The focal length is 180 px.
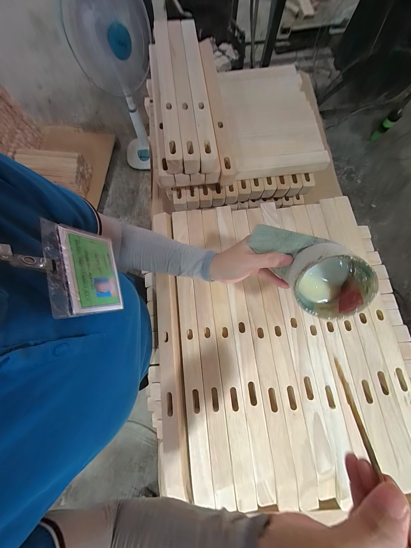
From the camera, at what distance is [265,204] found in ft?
1.38

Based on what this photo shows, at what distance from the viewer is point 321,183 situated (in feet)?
1.67

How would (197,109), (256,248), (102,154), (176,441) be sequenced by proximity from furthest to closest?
(102,154)
(197,109)
(176,441)
(256,248)

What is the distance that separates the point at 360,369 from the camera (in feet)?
1.09

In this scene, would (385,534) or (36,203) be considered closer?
(385,534)

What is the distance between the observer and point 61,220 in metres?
0.20

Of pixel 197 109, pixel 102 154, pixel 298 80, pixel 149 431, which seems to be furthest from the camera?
pixel 102 154

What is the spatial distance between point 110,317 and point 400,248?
1.93m

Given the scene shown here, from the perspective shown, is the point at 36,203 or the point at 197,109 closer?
the point at 36,203

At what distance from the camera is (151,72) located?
1.485ft

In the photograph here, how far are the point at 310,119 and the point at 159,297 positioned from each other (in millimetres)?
612

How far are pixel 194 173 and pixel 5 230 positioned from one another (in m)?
0.33

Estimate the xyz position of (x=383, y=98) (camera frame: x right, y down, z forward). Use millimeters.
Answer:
(1384, -1365, 1411)

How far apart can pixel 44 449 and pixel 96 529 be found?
0.14 meters

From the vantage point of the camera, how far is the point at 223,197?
46.6 cm

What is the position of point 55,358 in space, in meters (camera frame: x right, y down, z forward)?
(-0.139, 0.079, 0.168)

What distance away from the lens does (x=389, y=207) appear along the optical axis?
143.3 centimetres

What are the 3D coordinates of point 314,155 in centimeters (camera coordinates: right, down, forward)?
(26.6, -28.9, 44.2)

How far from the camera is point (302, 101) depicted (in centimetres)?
49.3

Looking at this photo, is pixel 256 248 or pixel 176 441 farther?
pixel 176 441

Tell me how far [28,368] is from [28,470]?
0.243 ft

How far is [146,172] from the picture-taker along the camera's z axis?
1.54 metres

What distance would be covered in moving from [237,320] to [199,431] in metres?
0.20
